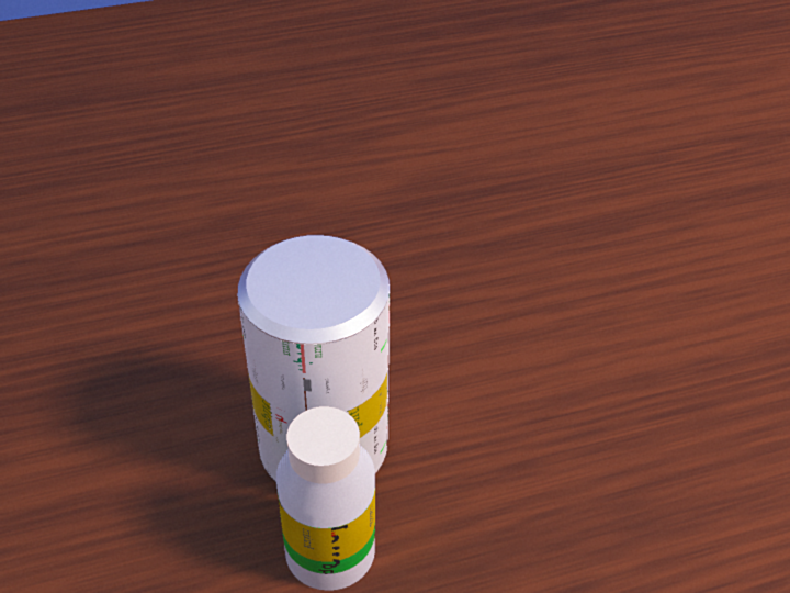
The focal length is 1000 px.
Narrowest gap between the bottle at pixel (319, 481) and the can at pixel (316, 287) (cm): 0.5 cm
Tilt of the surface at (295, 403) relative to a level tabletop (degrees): 90°
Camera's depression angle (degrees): 45°
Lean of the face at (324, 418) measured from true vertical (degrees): 90°
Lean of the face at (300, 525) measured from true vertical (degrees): 0°
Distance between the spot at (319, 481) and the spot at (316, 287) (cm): 8.2 cm
